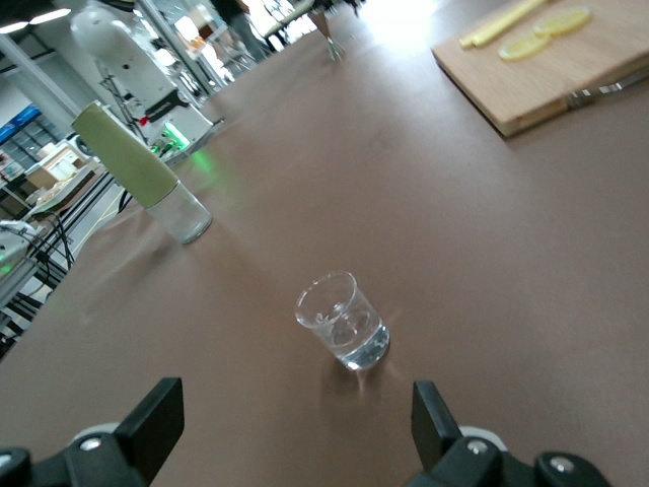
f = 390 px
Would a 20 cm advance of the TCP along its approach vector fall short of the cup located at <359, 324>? no
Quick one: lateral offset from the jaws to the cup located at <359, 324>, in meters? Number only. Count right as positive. 0.03
